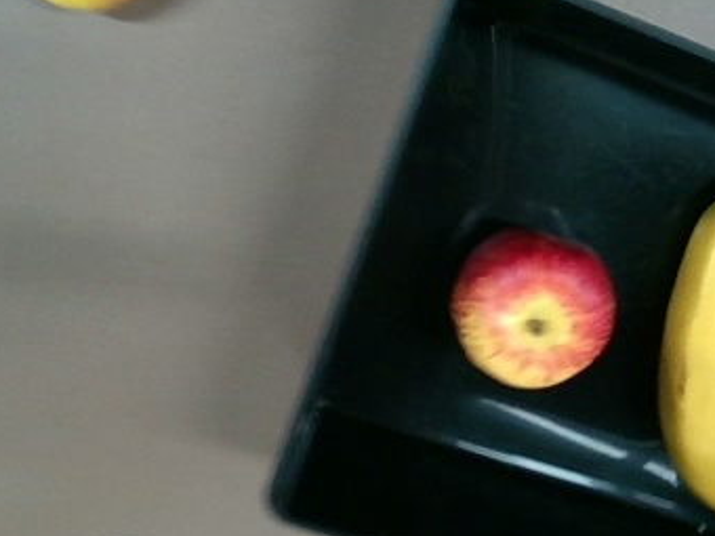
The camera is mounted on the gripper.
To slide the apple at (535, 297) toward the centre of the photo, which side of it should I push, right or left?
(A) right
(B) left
(A) right
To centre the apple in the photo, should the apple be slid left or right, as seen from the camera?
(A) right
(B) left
(B) left
